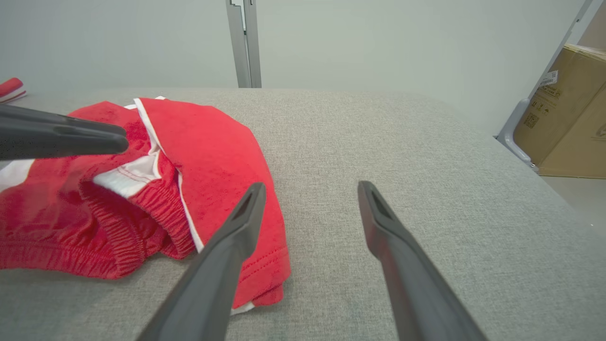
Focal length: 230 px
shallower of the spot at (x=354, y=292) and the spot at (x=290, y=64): spot at (x=354, y=292)
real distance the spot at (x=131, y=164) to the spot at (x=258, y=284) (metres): 0.101
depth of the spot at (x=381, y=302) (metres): 0.149
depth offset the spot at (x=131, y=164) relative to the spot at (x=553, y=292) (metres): -0.021
